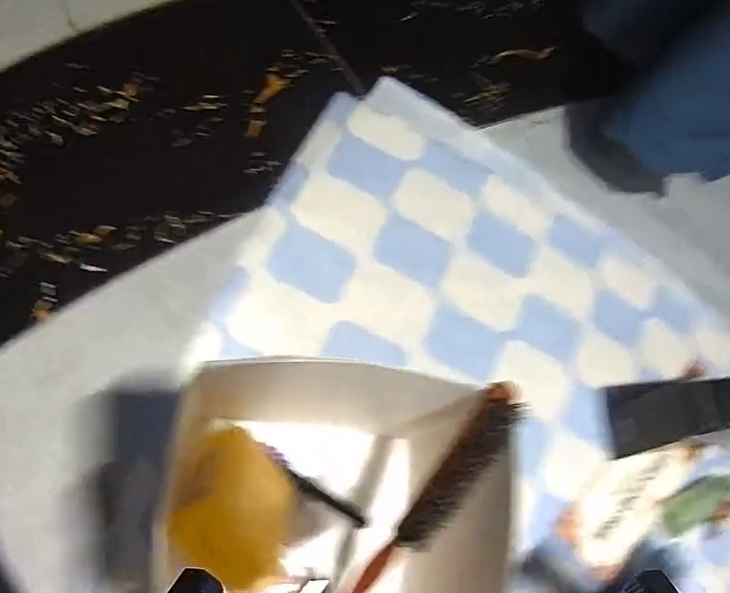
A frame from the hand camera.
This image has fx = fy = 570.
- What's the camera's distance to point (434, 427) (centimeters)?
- approximately 30.8 centimeters
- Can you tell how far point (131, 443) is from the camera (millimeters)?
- approximately 318 millimeters
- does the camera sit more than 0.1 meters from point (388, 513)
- yes
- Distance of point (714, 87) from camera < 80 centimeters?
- yes
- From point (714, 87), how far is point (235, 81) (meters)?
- approximately 0.367 meters
